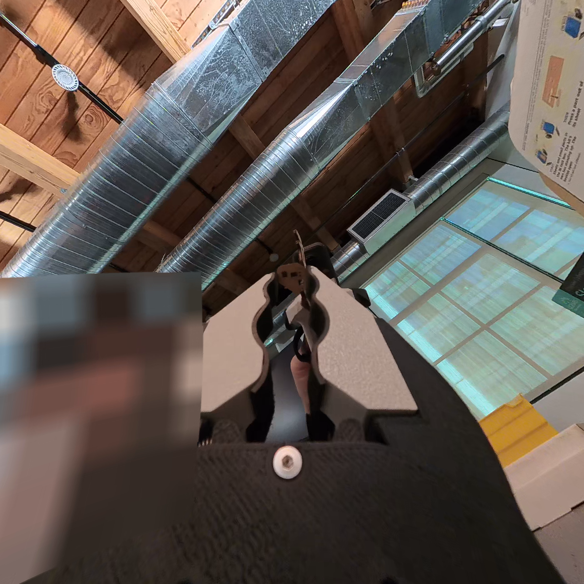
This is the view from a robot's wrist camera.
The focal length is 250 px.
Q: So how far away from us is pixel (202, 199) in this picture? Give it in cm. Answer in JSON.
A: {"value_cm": 253.5}
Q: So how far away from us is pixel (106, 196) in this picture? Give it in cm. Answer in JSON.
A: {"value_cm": 166.0}
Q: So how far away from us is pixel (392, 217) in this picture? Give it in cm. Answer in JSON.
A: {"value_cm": 267.6}
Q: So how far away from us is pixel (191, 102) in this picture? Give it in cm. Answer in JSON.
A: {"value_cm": 152.2}
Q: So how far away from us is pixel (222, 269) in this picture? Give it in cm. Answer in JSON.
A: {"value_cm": 231.6}
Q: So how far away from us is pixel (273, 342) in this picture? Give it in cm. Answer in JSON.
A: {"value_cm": 347.1}
